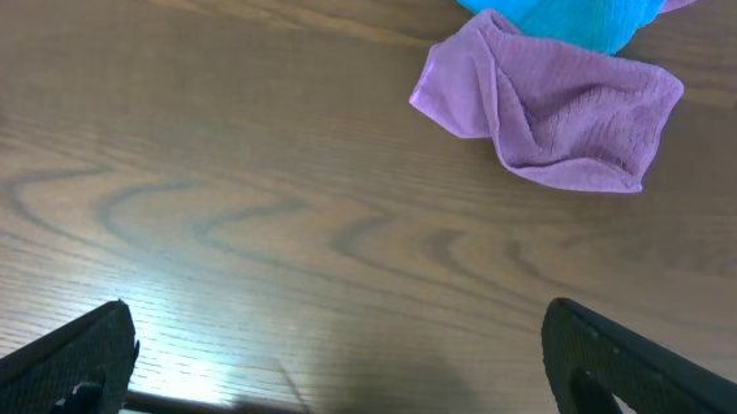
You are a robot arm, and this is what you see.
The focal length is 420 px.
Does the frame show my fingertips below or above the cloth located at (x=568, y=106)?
The fingertips appear below the cloth located at (x=568, y=106) in the frame.
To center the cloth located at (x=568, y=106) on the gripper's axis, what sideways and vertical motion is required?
Move 22.3 centimetres to the right and 3.3 centimetres down.
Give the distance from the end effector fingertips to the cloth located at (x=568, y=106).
It's 39.5 centimetres.
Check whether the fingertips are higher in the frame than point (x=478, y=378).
Yes.
